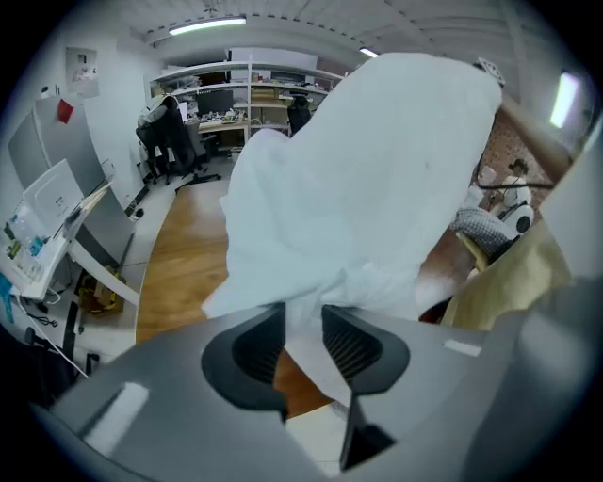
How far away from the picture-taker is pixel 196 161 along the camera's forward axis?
1.08 metres

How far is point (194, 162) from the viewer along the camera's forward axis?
1069 mm
